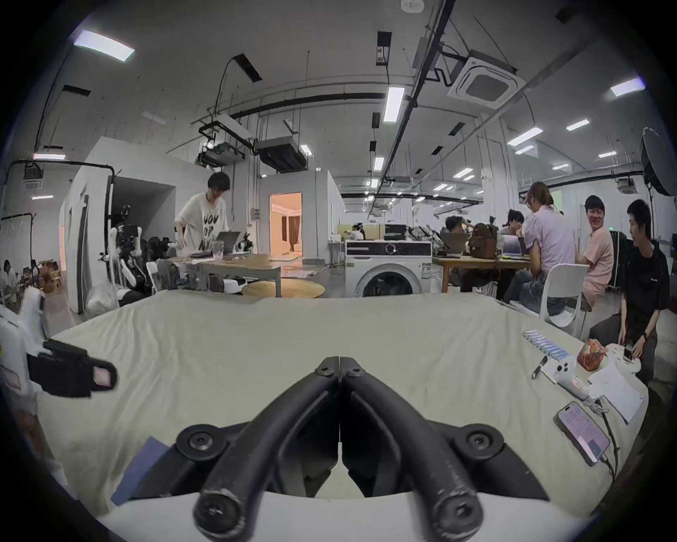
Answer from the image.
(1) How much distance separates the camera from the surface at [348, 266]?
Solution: 130.9 cm.
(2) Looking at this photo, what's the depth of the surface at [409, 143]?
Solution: 717.7 cm.
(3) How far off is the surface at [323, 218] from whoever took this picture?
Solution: 614.7 cm.
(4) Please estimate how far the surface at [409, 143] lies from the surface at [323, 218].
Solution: 535.4 cm.
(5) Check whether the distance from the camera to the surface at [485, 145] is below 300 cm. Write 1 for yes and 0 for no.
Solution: 0
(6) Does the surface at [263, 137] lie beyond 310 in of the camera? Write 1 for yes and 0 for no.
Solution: 0
